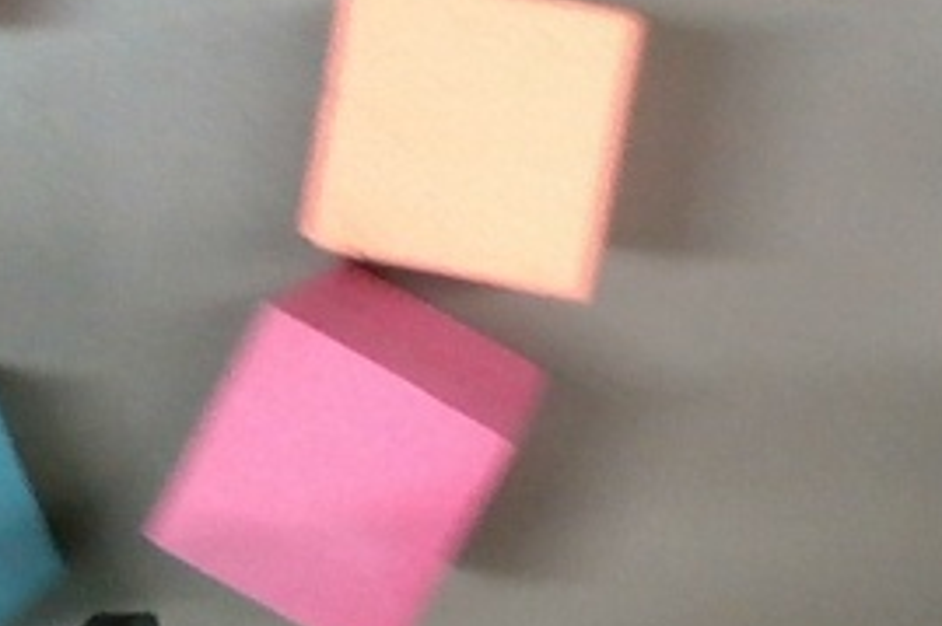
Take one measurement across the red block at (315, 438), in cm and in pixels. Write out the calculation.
Real size ≈ 6.2 cm
Endpoints: (221, 386), (475, 527)
Size in pixels = √((475 − 221)² + (527 − 386)²) = 291 px
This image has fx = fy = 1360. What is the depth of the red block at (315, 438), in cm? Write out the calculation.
Depth = focal length × real size ÷ size in pixels = 1360 × 6.2 ÷ 291 = 29.0 cm
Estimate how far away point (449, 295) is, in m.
0.345
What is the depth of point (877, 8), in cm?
33.1
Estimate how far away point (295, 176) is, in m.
0.343
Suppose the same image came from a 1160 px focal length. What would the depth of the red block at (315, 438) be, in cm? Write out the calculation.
Depth = focal length × real size ÷ size in pixels = 1160 × 6.2 ÷ 291 = 24.7 cm
